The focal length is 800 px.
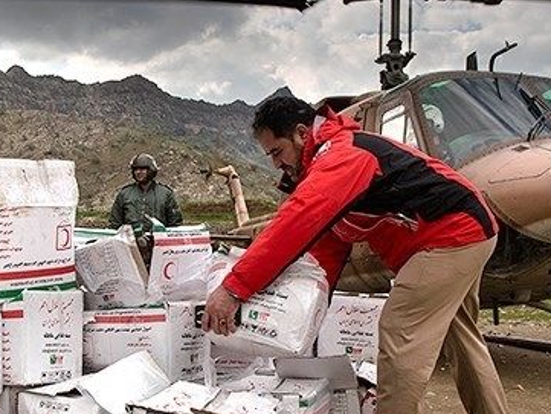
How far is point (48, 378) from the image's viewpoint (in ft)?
11.6

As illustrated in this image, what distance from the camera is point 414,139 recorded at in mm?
6226

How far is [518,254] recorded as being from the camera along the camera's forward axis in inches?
227

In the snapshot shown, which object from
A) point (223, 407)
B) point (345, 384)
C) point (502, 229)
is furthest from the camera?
point (502, 229)

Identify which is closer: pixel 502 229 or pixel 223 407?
pixel 223 407

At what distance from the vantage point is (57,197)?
374 centimetres

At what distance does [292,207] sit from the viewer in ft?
11.2

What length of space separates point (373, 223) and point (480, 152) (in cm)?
222

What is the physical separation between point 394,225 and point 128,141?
5045 cm

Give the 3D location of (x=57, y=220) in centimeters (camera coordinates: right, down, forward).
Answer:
(-102, 6, 370)

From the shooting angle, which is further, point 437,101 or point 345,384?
point 437,101

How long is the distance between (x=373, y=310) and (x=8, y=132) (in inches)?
2142

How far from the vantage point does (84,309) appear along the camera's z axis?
399cm

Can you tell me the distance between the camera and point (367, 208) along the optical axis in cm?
381

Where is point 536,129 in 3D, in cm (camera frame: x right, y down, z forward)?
(191, -58, 602)

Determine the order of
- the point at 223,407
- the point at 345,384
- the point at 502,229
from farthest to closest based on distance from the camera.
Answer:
1. the point at 502,229
2. the point at 345,384
3. the point at 223,407

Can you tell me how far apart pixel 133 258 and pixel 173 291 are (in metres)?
0.25

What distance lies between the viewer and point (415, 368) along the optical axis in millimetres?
3672

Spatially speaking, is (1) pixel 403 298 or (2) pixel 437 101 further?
(2) pixel 437 101

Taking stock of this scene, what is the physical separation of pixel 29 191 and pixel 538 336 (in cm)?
769

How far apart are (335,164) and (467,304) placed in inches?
50.2

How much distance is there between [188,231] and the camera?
13.0 feet

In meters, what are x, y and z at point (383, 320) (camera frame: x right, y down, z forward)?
(0.50, 0.52, 3.78)
